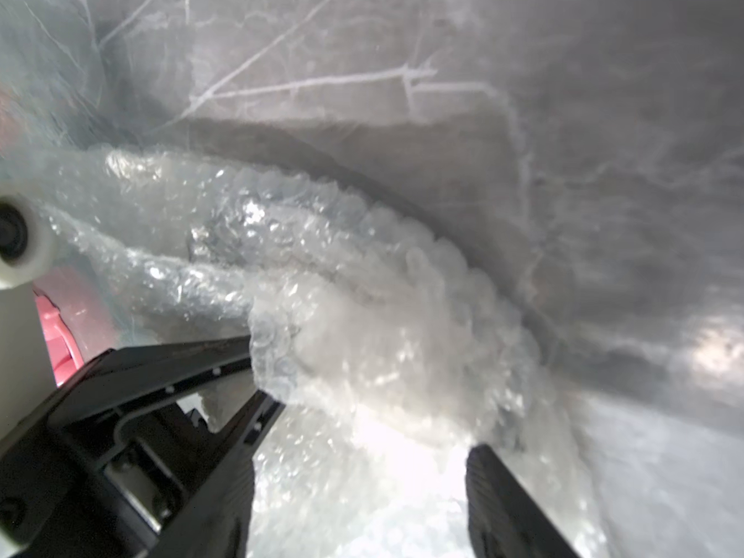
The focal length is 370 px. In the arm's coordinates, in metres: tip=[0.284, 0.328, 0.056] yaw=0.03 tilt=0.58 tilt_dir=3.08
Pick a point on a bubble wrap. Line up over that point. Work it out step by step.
Bubble wrap: at (379, 465)
Spot straight below the gripper: (370, 426)
Offset right in the picture ≈ -0.004 m
Offset up in the picture ≈ -0.036 m
Picture right, in the arm's axes = (cos(yaw), sin(yaw)) = (cos(0.03), sin(0.03)) = (1.000, 0.030)
Picture up, in the arm's axes = (-sin(yaw), cos(yaw)) = (-0.030, 1.000)
Move = offset right × picture right + offset up × picture up = -0.004 × (1.000, 0.030) + (-0.036) × (-0.030, 1.000) = (-0.003, -0.036) m
Goal = tip + move = (0.284, 0.328) + (-0.003, -0.036) = (0.281, 0.292) m
Length of the move = √((-0.003)² + (-0.036)²) = 0.036 m
Lined up before moving (within 0.02 m)? 0.036 ≥ 0.02, so no
